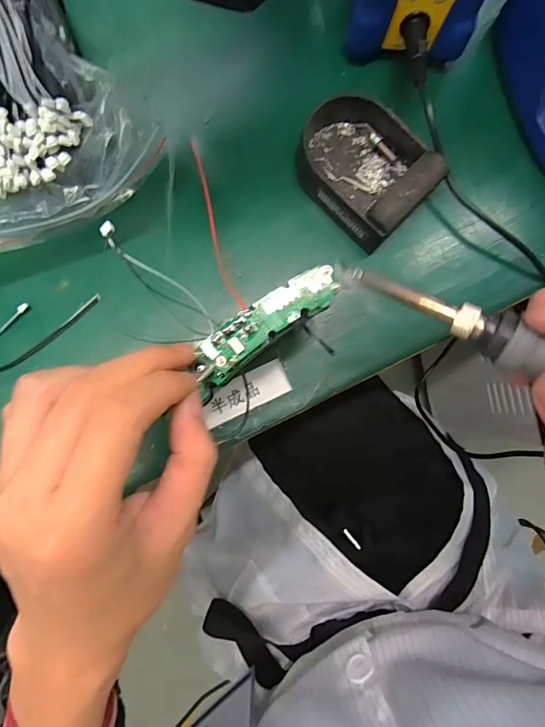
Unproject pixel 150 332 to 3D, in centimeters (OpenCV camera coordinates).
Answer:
(-9.1, -2.3, 30.8)

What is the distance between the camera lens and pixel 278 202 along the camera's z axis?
32.4cm

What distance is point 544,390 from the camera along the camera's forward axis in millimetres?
149

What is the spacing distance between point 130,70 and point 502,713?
48.4cm

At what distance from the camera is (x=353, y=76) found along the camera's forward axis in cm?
32.9

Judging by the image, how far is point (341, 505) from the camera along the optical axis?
0.405 m

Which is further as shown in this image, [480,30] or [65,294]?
[480,30]

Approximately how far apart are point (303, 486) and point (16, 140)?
14.75 inches

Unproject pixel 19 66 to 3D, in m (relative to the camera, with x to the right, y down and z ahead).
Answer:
(-0.168, -0.197, 0.273)

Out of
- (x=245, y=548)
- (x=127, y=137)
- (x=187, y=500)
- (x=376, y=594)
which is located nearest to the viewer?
(x=187, y=500)

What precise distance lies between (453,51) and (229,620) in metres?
0.561

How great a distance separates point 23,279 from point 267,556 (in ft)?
1.148

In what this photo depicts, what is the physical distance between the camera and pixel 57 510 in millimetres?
138

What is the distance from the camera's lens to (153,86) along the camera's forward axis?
12.50 inches

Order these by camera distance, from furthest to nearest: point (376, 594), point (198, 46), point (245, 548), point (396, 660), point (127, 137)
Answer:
point (245, 548) > point (376, 594) > point (198, 46) > point (396, 660) > point (127, 137)

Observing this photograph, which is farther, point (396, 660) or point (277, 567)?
point (277, 567)

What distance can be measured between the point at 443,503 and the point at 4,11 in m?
0.532

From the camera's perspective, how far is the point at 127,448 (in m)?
0.147

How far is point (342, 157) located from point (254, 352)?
0.192 meters

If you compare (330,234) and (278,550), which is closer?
(330,234)

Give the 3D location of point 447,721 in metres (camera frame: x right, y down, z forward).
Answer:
(0.100, 0.205, 0.236)

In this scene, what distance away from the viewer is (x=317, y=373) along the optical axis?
0.305 m

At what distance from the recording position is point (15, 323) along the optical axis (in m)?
0.294
